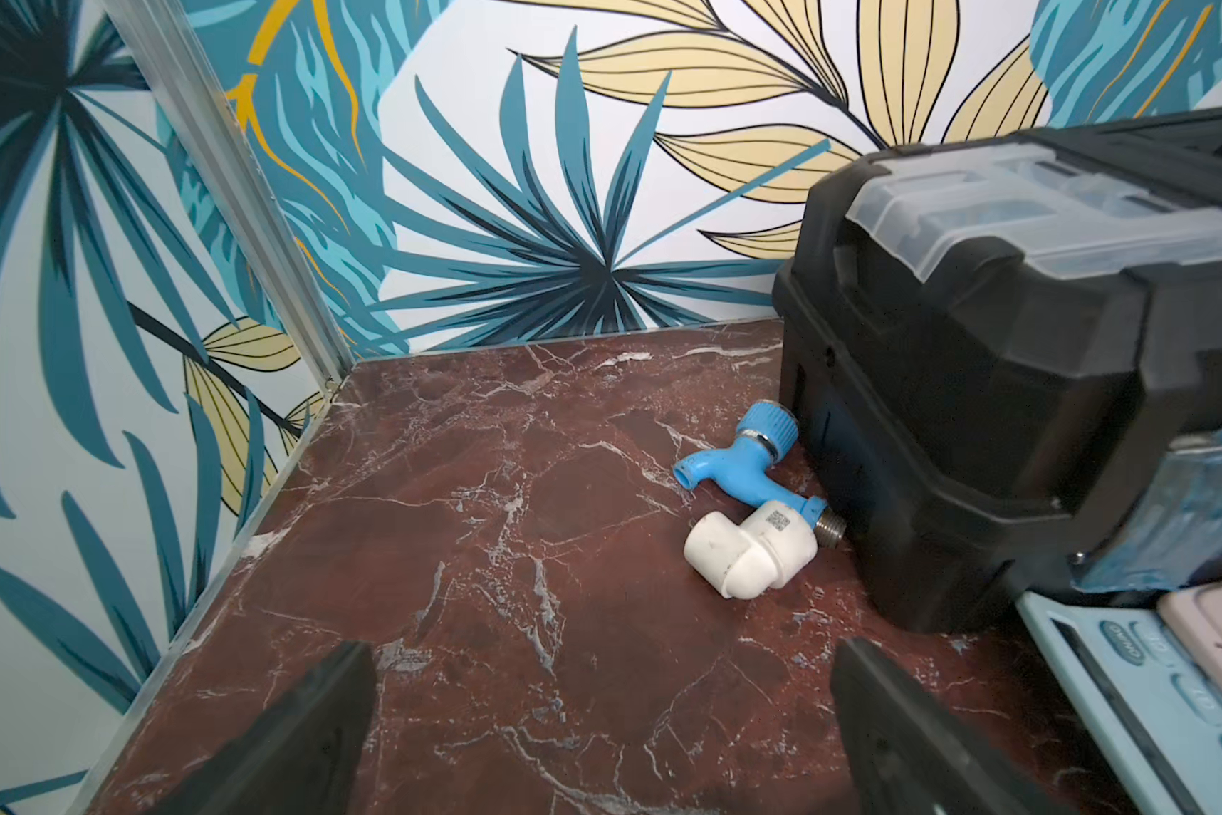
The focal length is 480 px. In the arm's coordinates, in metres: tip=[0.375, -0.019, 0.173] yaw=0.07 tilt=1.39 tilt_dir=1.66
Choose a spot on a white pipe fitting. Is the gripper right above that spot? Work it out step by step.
White pipe fitting: pixel (747, 553)
Where the gripper would land: below the image
Gap right in the image ≈ 0.070 m
Gap up in the image ≈ 0.112 m
Image right, in the arm's axes = (cos(yaw), sin(yaw)) = (cos(0.07), sin(0.07)) = (0.998, 0.070)
Image up, in the arm's axes = (-sin(yaw), cos(yaw)) = (-0.070, 0.998)
Move = gap right · image right + gap up · image up = 0.070 · (0.998, 0.070) + 0.112 · (-0.070, 0.998) = (0.062, 0.117) m
Target = tip + move = (0.375, -0.019) + (0.062, 0.117) = (0.437, 0.098) m
Length of the move = √(0.062² + 0.117²) = 0.132 m
Lined up (within 0.02 m)? 0.132 ≥ 0.02, so no
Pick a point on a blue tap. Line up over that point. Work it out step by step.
Blue tap: pixel (738, 464)
Where the gripper would land: below the image
Gap right in the image ≈ 0.082 m
Gap up in the image ≈ 0.181 m
Image right, in the arm's axes = (cos(yaw), sin(yaw)) = (cos(0.07), sin(0.07)) = (0.998, 0.070)
Image up, in the arm's axes = (-sin(yaw), cos(yaw)) = (-0.070, 0.998)
Move = gap right · image right + gap up · image up = 0.082 · (0.998, 0.070) + 0.181 · (-0.070, 0.998) = (0.069, 0.186) m
Target = tip + move = (0.375, -0.019) + (0.069, 0.186) = (0.444, 0.167) m
Length of the move = √(0.069² + 0.186²) = 0.198 m
Lined up already (within 0.02 m)? 0.198 ≥ 0.02, so no
